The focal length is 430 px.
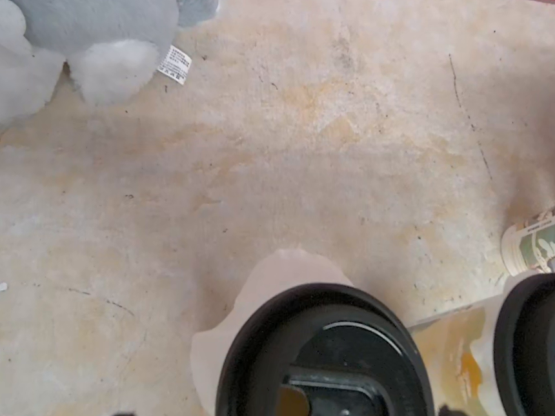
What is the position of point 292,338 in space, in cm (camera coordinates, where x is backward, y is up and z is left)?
(-15.5, -4.2, -0.6)

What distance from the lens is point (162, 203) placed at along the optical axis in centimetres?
34.5

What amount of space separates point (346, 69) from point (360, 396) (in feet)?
1.132

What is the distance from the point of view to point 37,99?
31.2 cm

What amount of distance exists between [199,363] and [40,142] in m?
0.239

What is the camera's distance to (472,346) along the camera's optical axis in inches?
8.40

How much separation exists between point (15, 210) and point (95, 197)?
0.053 m

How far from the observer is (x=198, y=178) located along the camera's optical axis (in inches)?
14.16

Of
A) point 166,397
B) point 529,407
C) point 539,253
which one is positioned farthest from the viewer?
point 539,253

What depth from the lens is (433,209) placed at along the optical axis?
1.387 feet

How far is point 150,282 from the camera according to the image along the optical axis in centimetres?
32.6

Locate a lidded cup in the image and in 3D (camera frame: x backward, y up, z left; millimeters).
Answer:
(364, 342), at (-163, -47, -33)

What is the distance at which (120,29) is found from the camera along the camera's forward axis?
0.299m

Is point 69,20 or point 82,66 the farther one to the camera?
point 82,66

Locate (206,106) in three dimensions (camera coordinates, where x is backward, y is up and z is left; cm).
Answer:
(-38.0, 8.4, 6.1)

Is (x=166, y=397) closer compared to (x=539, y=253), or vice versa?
(x=166, y=397)

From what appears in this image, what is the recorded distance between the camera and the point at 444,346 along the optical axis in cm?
24.6

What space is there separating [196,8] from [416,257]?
0.931ft
